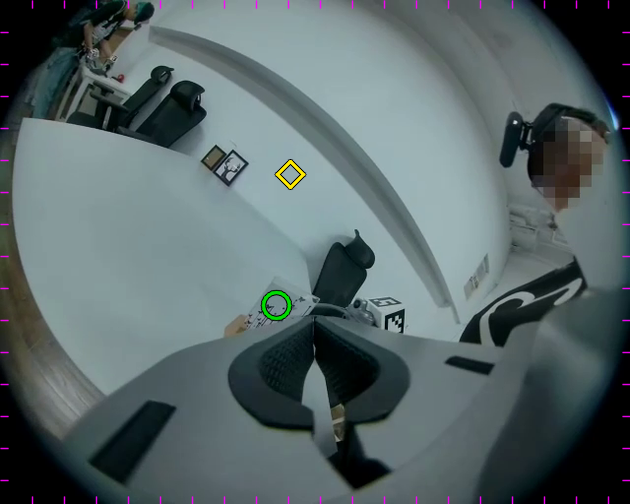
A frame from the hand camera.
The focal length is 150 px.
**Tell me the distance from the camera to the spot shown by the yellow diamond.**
Estimated at 86.9 centimetres.

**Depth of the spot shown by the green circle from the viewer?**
Maybe 20.5 centimetres.

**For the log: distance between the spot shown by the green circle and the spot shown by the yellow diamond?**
Roughly 86.9 centimetres.

